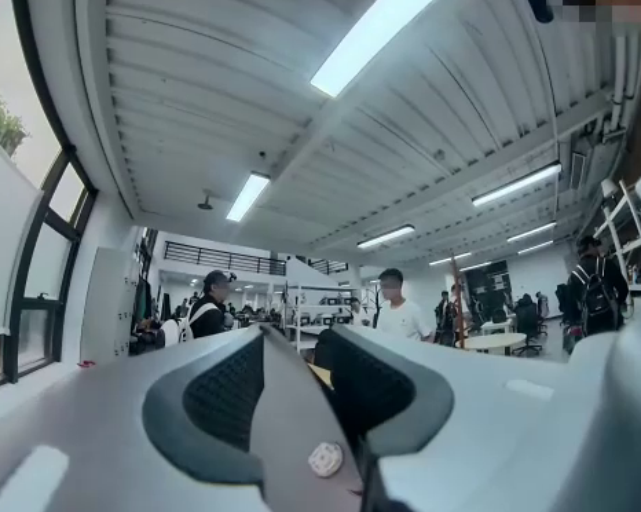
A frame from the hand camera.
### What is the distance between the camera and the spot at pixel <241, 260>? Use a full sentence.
The spot at pixel <241, 260> sits 4.80m from the camera.

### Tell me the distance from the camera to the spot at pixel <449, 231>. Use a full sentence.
In this image, the depth of the spot at pixel <449, 231> is roughly 4.12m.

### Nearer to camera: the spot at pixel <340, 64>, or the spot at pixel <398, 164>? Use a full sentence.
Of the spot at pixel <340, 64> and the spot at pixel <398, 164>, nearest the camera position is the spot at pixel <340, 64>.

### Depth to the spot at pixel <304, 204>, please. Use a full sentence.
The distance from the camera to the spot at pixel <304, 204> is 3.09m.

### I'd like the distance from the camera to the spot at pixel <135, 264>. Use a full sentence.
In this image, the depth of the spot at pixel <135, 264> is roughly 2.26m.

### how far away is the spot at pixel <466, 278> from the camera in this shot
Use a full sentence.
The camera sees the spot at pixel <466, 278> at a depth of 4.75m.

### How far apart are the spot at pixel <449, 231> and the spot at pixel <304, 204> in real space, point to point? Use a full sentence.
The vector from the spot at pixel <449, 231> to the spot at pixel <304, 204> has a length of 3.17m.

